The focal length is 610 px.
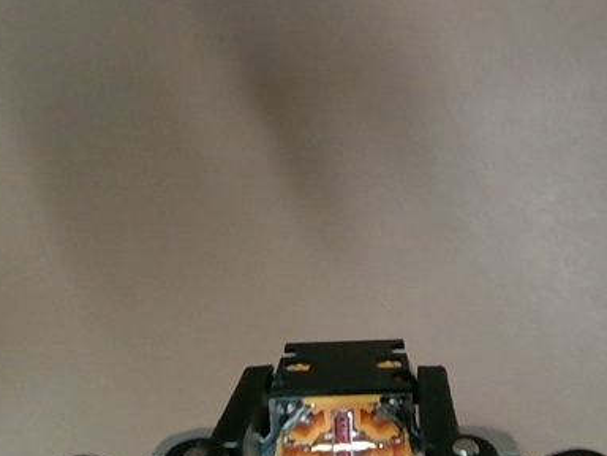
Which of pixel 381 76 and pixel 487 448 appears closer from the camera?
pixel 487 448

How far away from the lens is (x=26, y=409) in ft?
1.658

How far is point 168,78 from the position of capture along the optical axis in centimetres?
42.5

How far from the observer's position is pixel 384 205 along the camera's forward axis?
0.410 m

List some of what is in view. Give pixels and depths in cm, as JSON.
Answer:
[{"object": "orange switch", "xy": [345, 445], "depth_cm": 15.9}]

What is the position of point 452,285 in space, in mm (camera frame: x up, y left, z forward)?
(-39, -102, 411)

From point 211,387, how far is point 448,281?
0.190 m

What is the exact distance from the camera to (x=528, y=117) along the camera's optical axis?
1.233 ft

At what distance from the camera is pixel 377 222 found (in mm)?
413

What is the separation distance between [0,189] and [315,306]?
244mm

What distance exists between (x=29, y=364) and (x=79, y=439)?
0.223 ft

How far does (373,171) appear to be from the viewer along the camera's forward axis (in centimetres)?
40.7

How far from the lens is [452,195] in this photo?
0.398 m

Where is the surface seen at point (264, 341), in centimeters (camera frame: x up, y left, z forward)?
(-7.9, 2.6, 45.0)

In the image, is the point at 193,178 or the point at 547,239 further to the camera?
the point at 193,178

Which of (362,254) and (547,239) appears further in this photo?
(362,254)

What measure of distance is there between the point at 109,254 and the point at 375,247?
0.192 meters

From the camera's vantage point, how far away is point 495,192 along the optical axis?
0.391m
